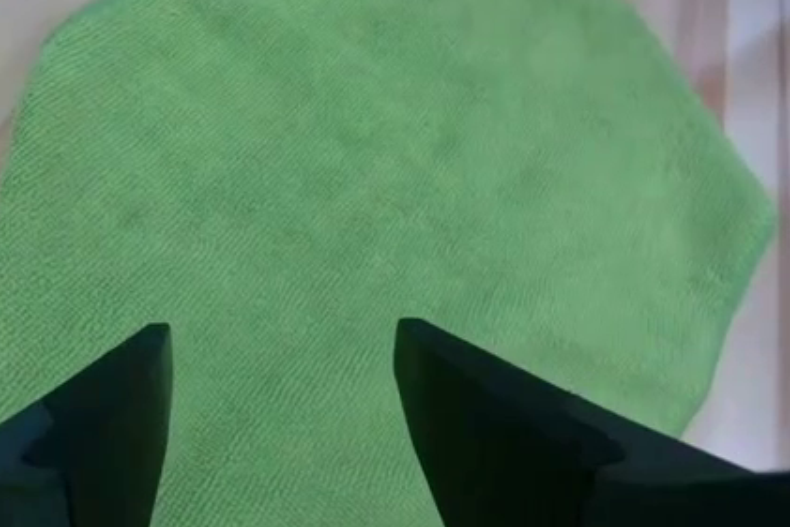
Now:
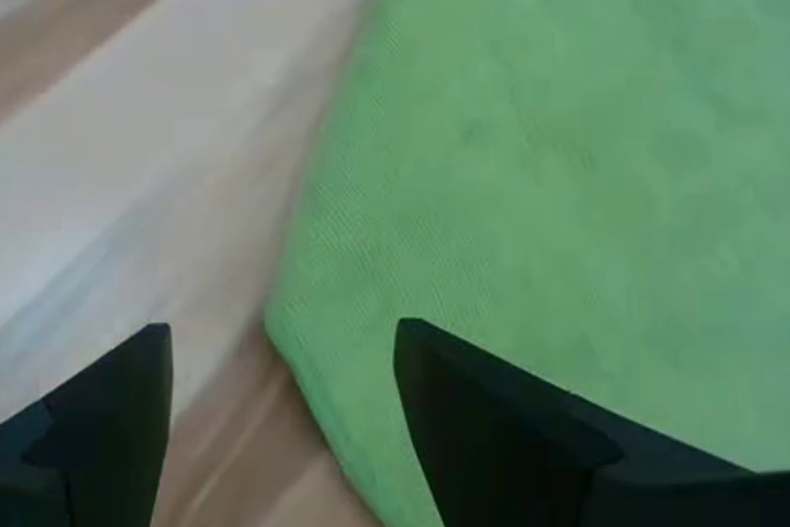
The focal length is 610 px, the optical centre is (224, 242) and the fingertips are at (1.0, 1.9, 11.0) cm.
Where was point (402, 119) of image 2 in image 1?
[65, 219]
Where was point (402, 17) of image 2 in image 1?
[51, 126]
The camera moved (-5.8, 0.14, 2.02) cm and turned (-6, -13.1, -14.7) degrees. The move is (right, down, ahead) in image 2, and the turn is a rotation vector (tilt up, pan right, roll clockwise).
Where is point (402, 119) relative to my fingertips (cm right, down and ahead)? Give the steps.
Match in image 1: (65, 219)
Lens distortion: small
Without the rotation = (65, 219) rotated by (6, 13.1, 14.7) degrees = (224, 135)
Disparity in x = 224 − 402 = -178 px
Pixels from centre = 224 − 224 = 0 px
Depth = (focal length × move right − pixels from centre × move ahead) ÷ disparity = (610 × (-5.8) − 0 × 2.02) ÷ (-178) = (-3538 − 0) ÷ (-178) = -3538 ÷ (-178) = 19.9 cm
Right of the camera = (x − centre x) × depth ÷ focal length = (402 − 224) × 19.9 ÷ 610 = 5.8 cm
Down from the camera = (y − centre y) × depth ÷ focal length = (119 − 242) × 19.9 ÷ 610 = -4.0 cm
Offset = (right, down, depth) − fingertips = (5.8, -4.0, 19.9) − (1.0, 1.9, 11.0) = (4.8, -5.9, 8.9) cm
Between the fingers? no
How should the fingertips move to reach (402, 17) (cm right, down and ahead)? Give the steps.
Match in image 1: (51, 126)
Lens distortion: small
Without the rotation = (51, 126) rotated by (6, 13.1, 14.7) degrees = (233, 41)
Disparity in x = 233 − 402 = -169 px
Pixels from centre = 233 − 224 = 9 px
Depth = (focal length × move right − pixels from centre × move ahead) ÷ disparity = (610 × (-5.8) − 9 × 2.02) ÷ (-169) = (-3538 − 18.18) ÷ (-169) = -3556.18 ÷ (-169) = 21.0 cm
Right of the camera = (x − centre x) × depth ÷ focal length = (402 − 224) × 21.0 ÷ 610 = 6.1 cm
Down from the camera = (y − centre y) × depth ÷ focal length = (17 − 242) × 21.0 ÷ 610 = -7.7 cm
Offset = (right, down, depth) − fingertips = (6.1, -7.7, 21.0) − (1.0, 1.9, 11.0) = (5.1, -9.6, 10.0) cm
Between the fingers? no
